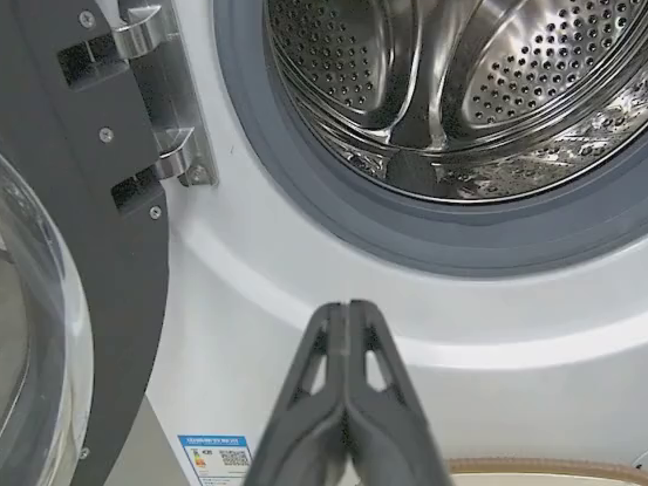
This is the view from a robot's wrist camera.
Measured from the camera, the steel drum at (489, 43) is 71 centimetres away.
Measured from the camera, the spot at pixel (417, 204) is 48 centimetres away.
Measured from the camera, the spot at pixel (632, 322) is 43 centimetres away.
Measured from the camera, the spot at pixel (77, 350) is 27 centimetres away.
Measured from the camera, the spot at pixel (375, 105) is 76 centimetres away.
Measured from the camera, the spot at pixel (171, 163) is 36 centimetres away.
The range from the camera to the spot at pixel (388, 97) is 75 centimetres.
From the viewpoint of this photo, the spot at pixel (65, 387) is 26 centimetres away.
